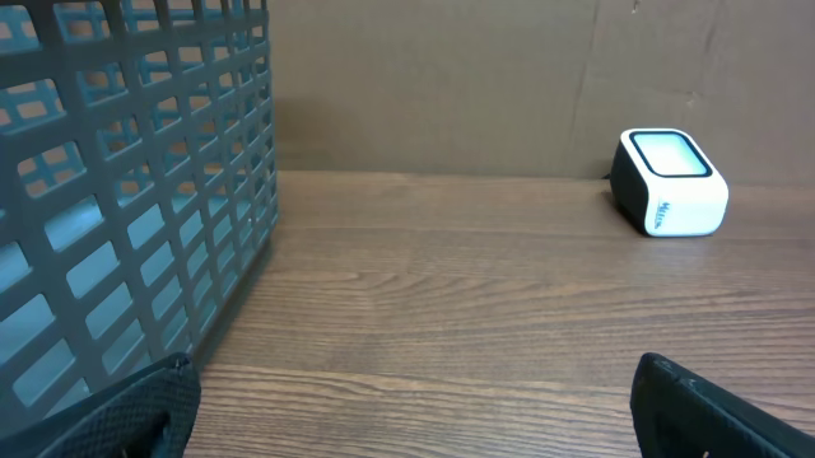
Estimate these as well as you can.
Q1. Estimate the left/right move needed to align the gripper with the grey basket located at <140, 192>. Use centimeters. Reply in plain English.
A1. To be in line with the grey basket located at <140, 192>, the fingertips should slide 12.9 cm to the left.

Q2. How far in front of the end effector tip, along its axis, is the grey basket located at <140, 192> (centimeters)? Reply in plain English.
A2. The forward offset of the grey basket located at <140, 192> from the gripper's fingertips along the gripper's pointing direction is 11.4 cm.

